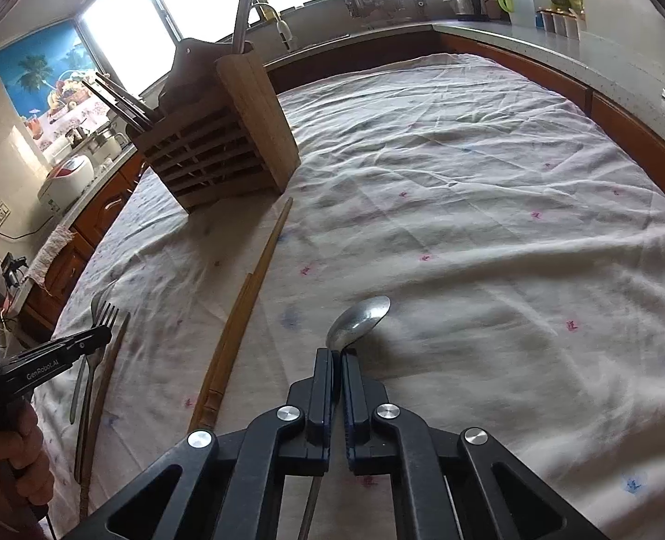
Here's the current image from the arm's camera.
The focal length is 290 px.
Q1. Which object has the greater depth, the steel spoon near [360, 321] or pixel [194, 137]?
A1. pixel [194, 137]

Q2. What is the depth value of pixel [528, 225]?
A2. approximately 144 millimetres

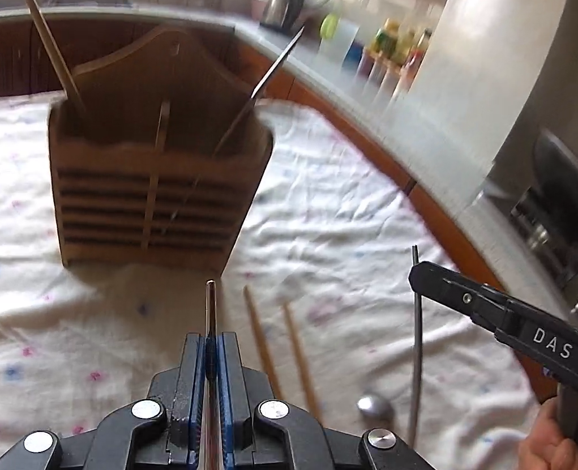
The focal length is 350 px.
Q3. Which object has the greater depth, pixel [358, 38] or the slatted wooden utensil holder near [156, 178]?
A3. pixel [358, 38]

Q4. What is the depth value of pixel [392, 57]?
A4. approximately 1171 millimetres

